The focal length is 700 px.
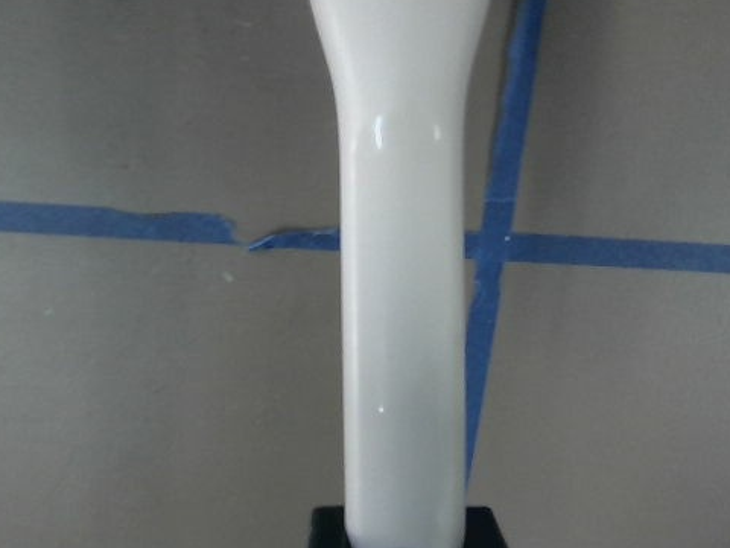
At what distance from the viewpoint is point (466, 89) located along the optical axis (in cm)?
12.1

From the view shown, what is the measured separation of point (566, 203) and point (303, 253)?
8.9cm

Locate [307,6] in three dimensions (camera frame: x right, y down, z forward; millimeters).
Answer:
(-17, -80, 214)

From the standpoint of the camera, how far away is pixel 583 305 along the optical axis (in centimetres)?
24.4

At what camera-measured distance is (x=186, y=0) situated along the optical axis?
20.9cm

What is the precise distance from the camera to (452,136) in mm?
119

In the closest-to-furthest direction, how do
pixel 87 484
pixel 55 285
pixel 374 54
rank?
1. pixel 374 54
2. pixel 55 285
3. pixel 87 484

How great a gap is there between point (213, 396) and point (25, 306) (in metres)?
0.071

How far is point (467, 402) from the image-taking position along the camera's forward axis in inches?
10.00

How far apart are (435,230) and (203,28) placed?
0.131 m

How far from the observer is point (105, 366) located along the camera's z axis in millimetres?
247

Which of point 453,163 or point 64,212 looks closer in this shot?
point 453,163

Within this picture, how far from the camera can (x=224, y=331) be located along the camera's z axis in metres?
0.245

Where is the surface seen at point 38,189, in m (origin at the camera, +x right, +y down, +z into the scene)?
(-0.104, -0.027, 0.224)

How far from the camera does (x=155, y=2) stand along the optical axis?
208 mm

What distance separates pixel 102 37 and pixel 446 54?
135mm

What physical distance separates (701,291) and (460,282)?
0.159 meters

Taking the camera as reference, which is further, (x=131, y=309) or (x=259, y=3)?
(x=131, y=309)

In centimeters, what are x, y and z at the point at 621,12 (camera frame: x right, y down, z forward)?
(7.7, -7.8, 21.3)

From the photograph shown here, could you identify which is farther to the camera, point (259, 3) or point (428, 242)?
point (259, 3)

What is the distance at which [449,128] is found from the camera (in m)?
0.119

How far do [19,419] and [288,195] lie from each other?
129 mm

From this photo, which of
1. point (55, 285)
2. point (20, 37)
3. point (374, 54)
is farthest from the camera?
point (55, 285)
